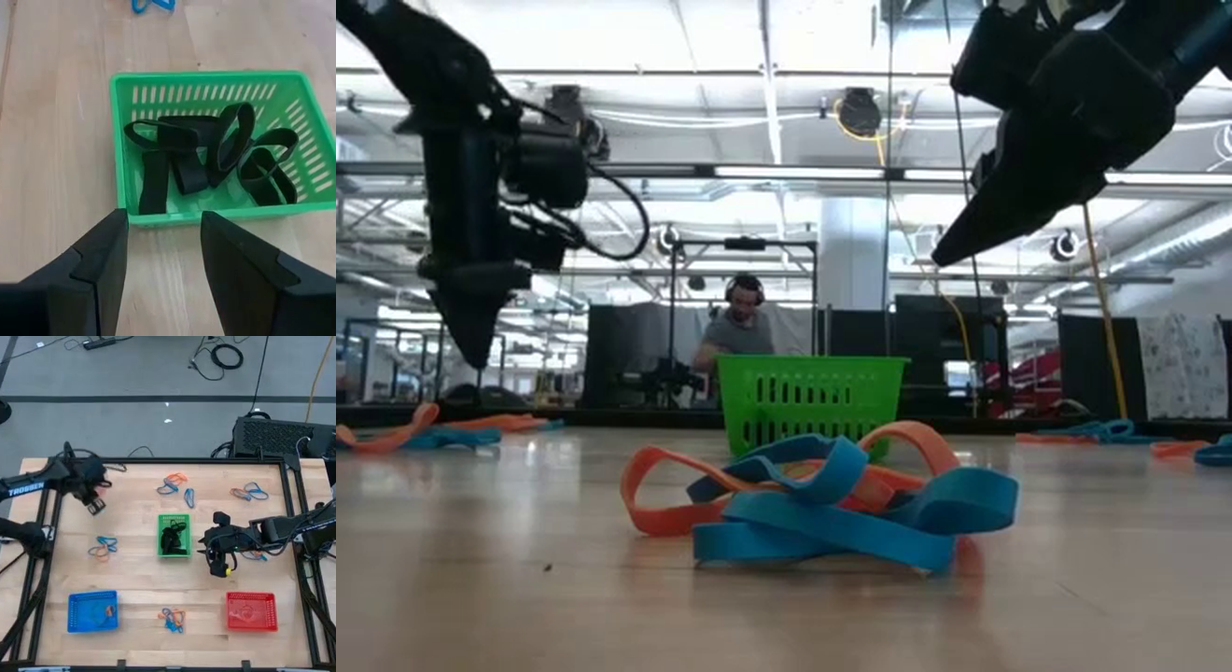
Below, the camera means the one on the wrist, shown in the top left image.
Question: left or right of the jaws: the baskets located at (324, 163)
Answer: Right

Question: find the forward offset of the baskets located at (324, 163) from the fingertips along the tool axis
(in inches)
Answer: Approx. 4.0 in

